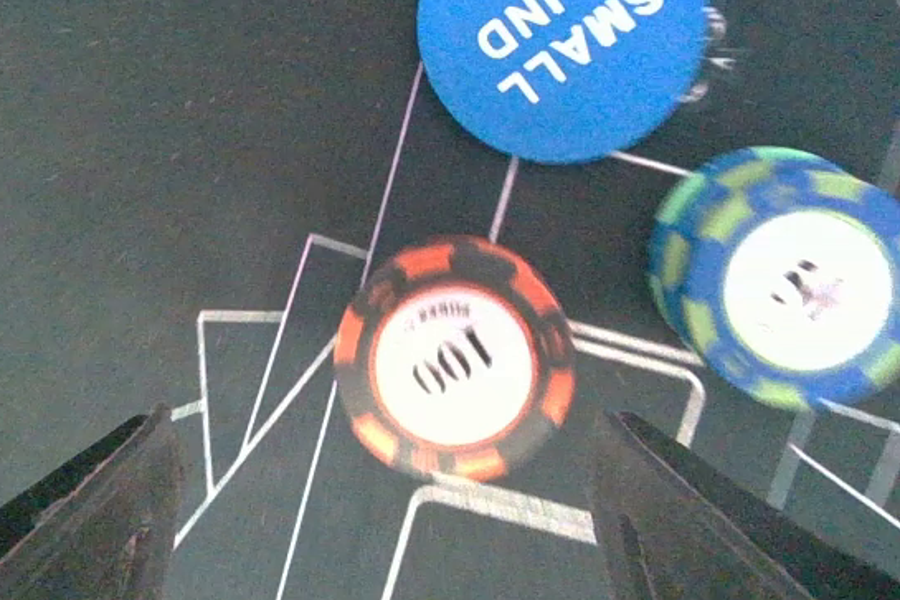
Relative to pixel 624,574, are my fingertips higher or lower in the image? higher
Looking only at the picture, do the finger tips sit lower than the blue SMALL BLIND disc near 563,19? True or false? true
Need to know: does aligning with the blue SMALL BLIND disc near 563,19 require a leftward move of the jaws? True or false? false
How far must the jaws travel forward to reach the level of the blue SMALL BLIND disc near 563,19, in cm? around 4.3 cm
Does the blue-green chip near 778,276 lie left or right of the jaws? right
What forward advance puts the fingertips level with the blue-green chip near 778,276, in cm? around 2.2 cm
